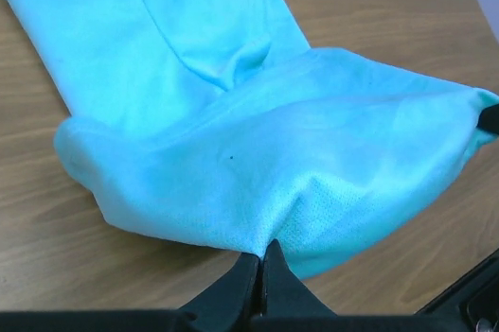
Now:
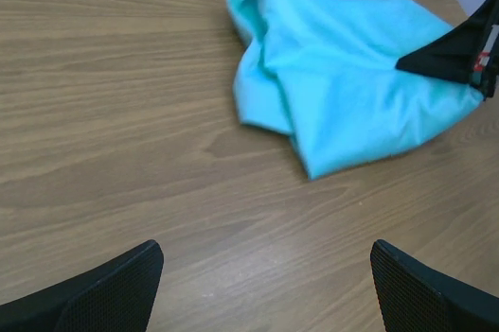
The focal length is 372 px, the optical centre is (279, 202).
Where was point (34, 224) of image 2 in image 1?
out of view
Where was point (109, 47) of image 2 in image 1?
out of view
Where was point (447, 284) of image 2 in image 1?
on the gripper
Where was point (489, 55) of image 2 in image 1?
out of view
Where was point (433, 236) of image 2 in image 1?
[333, 14]
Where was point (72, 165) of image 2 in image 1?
out of view
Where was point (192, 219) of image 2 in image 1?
out of view
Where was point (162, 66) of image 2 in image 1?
out of view
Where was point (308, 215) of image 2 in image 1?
out of view
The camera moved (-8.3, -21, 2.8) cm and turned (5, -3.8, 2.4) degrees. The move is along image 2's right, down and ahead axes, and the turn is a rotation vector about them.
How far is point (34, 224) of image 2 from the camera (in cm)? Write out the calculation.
Match in image 1: out of view, so can't triangulate
Estimated depth ~ 23.9 cm
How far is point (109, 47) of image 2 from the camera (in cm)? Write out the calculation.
Match in image 1: out of view, so can't triangulate
Estimated depth ~ 31.1 cm
